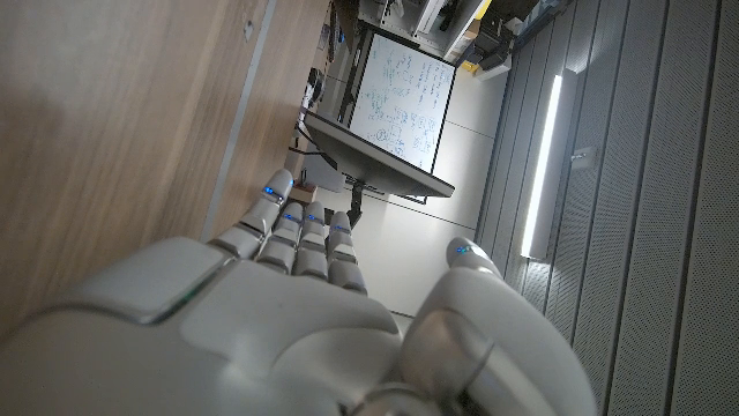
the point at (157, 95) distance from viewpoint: 144 millimeters
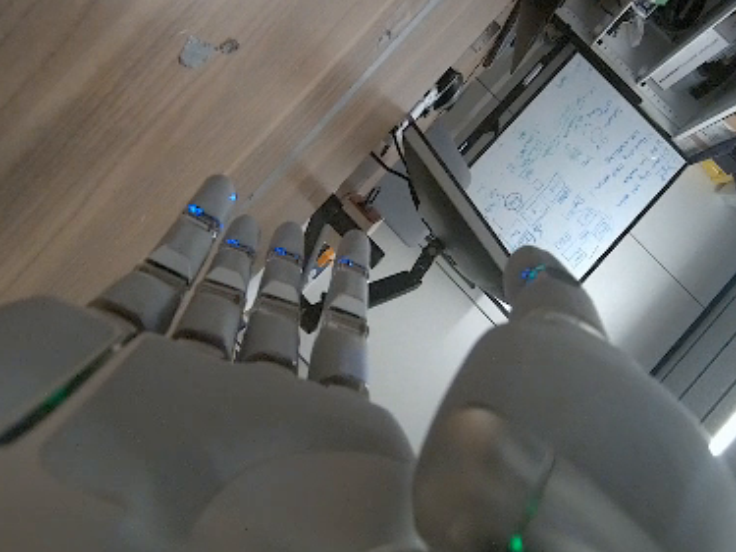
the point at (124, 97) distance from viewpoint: 199 millimeters
